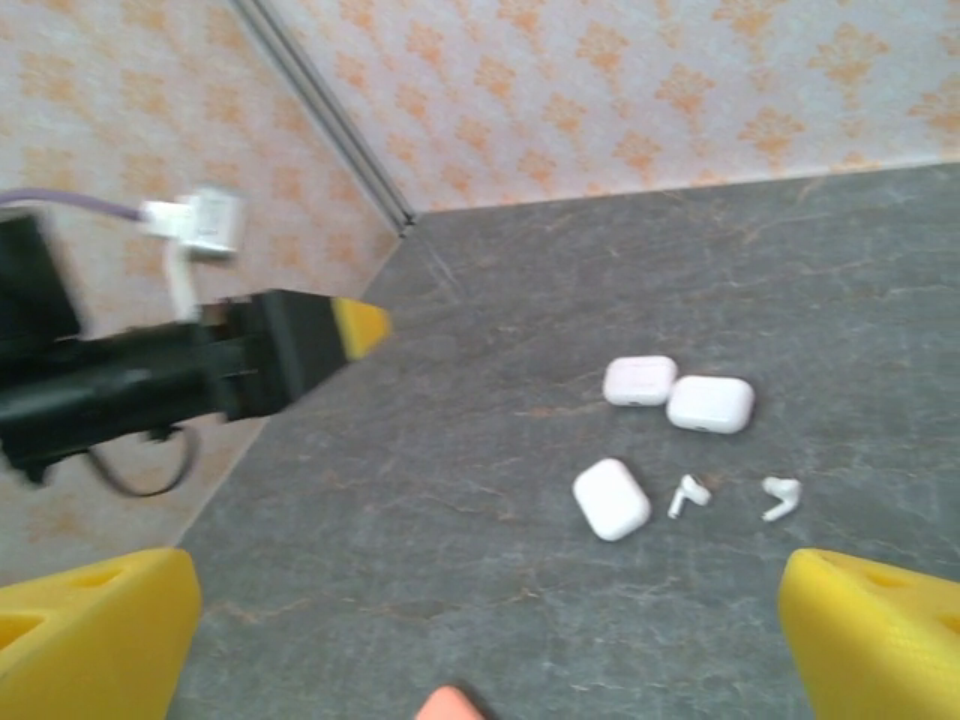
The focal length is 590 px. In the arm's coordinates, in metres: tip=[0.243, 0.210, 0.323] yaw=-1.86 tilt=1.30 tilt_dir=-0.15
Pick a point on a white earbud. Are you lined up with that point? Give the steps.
White earbud: pixel (785, 488)
Going straight down, the gripper lands: below the picture
Error right in the picture ≈ 0.061 m
Error up in the picture ≈ 0.169 m
Picture right, in the arm's axes = (cos(yaw), sin(yaw)) = (cos(-1.86), sin(-1.86)) = (-0.285, -0.958)
Picture up, in the arm's axes = (-sin(yaw), cos(yaw)) = (0.958, -0.285)
Move = error right × picture right + error up × picture up = 0.061 × (-0.285, -0.958) + 0.169 × (0.958, -0.285) = (0.145, -0.107) m
Target = tip + move = (0.243, 0.210) + (0.145, -0.107) = (0.388, 0.103) m
Distance to move = √(0.145² + (-0.107)²) = 0.180 m
Lined up (within 0.02 m)? 0.180 ≥ 0.02, so no
